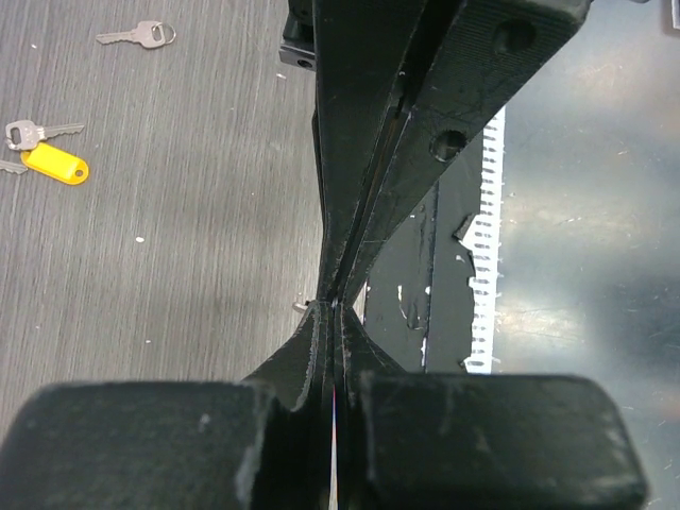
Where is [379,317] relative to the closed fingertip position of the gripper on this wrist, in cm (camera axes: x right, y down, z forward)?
(3.8, 3.5, 22.0)

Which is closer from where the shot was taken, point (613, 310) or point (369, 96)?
point (369, 96)

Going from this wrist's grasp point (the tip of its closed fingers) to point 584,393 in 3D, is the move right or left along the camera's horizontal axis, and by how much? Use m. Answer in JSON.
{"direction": "right", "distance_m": 0.023}

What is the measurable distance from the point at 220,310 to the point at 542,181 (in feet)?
1.098

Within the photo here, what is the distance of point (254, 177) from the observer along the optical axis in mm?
354

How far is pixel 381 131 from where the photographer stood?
0.108 meters

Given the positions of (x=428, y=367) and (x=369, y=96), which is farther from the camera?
(x=428, y=367)

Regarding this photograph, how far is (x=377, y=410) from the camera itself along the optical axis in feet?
0.110

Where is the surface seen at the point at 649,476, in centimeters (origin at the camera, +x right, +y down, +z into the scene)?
(30.9, 22.0, 41.4)

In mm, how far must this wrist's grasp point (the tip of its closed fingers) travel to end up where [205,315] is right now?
215

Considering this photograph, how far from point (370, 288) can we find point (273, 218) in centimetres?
10.4

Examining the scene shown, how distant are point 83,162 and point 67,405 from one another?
1.151ft

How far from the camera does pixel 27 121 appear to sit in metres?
0.315

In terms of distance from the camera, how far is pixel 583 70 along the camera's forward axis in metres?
0.445

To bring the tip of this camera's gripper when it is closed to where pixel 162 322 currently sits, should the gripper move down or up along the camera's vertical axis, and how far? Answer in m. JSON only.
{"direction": "down", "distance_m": 0.033}

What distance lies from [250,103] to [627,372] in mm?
451

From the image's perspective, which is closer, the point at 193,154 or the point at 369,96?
the point at 369,96

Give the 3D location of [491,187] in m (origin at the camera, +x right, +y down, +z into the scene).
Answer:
(0.146, -0.068, 0.405)

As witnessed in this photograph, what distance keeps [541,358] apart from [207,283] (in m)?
0.317

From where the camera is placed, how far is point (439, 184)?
391 mm

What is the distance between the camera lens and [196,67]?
0.352 meters

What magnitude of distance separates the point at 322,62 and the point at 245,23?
0.327 meters

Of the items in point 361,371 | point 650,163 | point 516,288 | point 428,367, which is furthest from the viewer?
point 650,163

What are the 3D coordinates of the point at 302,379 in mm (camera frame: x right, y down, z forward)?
(-7, 23, 78)

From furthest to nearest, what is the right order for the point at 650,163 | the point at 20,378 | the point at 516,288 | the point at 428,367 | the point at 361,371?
the point at 650,163 > the point at 516,288 > the point at 428,367 > the point at 20,378 > the point at 361,371

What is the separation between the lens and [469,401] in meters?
0.033

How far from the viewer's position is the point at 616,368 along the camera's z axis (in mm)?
418
